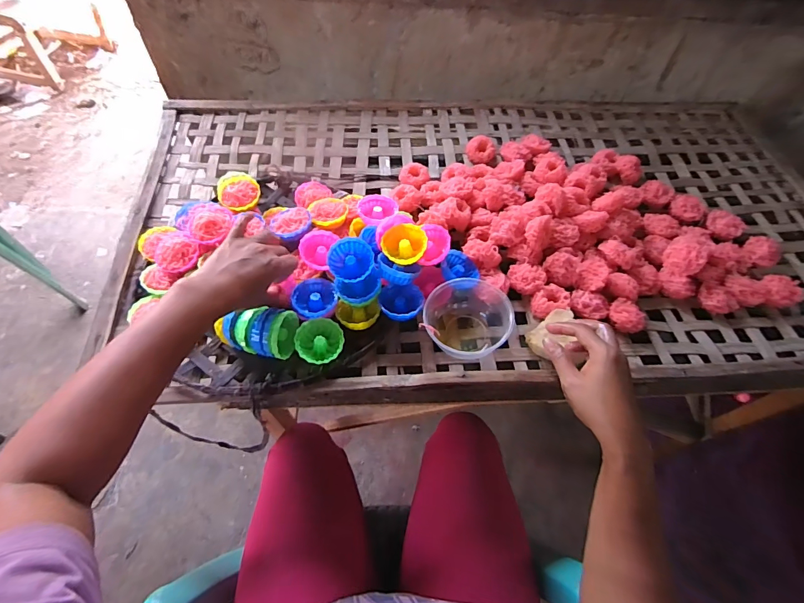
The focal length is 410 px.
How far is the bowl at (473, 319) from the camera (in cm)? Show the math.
Edge pixels: (421, 324), (515, 324)
Actual size ~ 12.6 cm
Apparent size = 515 - 421 = 94 px
Depth = focal length * actual size / apparent size = 410 * 12.6 / 94 = 55.0 cm
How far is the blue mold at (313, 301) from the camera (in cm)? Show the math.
Edge pixels: (290, 299), (337, 299)
Actual size ~ 6.4 cm
Apparent size = 337 - 290 = 47 px
Depth = focal length * actual size / apparent size = 410 * 6.4 / 47 = 55.8 cm
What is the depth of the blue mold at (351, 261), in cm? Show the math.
Edge pixels: (327, 259), (374, 259)
Actual size ~ 6.4 cm
Apparent size = 374 - 327 = 47 px
Depth = focal length * actual size / apparent size = 410 * 6.4 / 47 = 55.8 cm
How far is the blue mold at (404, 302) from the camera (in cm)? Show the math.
Edge pixels: (378, 300), (424, 300)
Actual size ~ 6.2 cm
Apparent size = 424 - 378 = 46 px
Depth = focal length * actual size / apparent size = 410 * 6.2 / 46 = 55.3 cm
